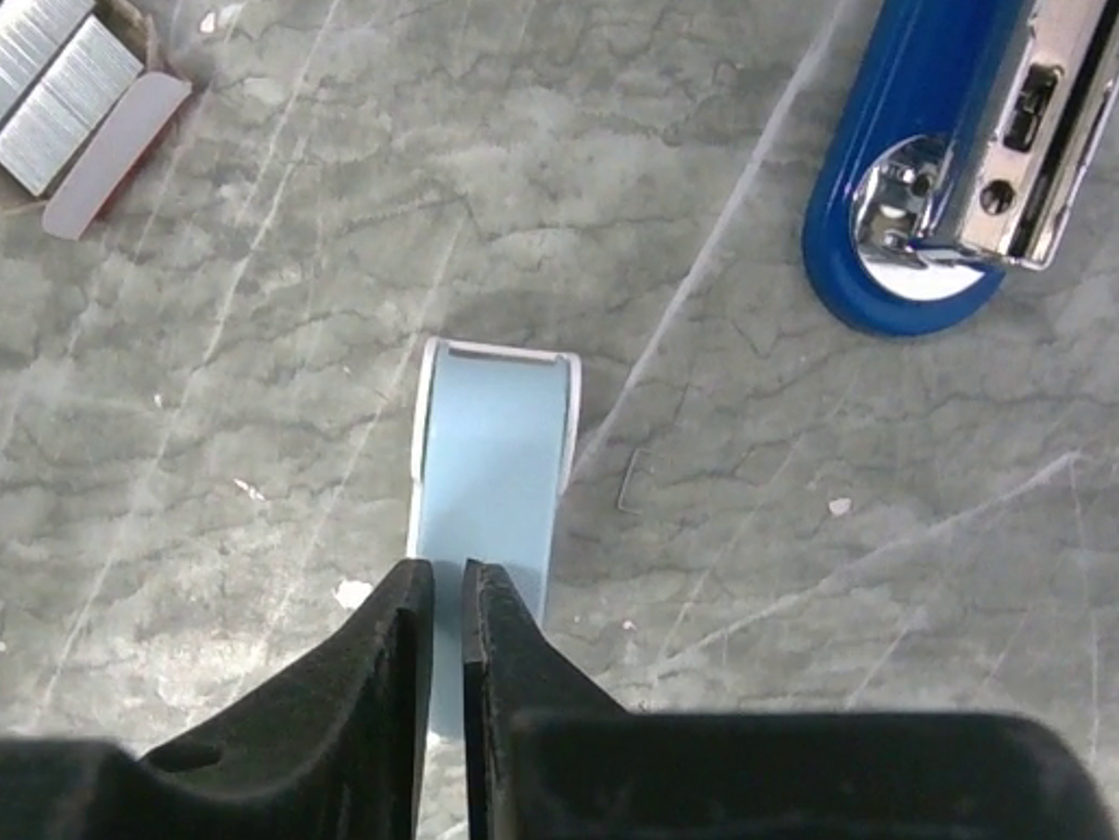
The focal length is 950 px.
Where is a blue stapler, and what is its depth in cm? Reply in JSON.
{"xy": [989, 72], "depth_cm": 14.5}
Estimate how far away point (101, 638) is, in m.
0.195
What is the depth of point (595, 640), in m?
0.194
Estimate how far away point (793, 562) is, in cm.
19.0
